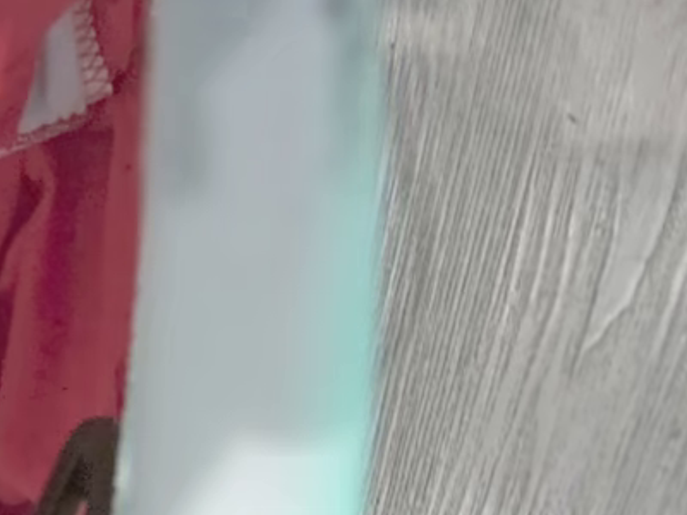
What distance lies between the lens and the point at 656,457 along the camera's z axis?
32.6 centimetres

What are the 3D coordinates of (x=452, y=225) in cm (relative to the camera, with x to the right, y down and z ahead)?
(3.5, -1.0, 30.7)

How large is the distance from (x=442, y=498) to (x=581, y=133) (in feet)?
0.447

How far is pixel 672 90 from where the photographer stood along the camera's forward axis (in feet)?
1.003

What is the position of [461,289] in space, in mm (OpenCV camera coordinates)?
(39, 11, 312)

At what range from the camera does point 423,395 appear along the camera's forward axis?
317 mm

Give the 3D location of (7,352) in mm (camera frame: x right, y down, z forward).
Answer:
(-72, 21, 173)

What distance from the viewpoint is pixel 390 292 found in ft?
1.005

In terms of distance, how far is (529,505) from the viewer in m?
0.326

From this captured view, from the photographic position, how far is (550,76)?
0.301 m

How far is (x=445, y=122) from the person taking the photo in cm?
30.2

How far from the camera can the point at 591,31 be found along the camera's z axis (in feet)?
0.984

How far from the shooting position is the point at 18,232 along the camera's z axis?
0.170m
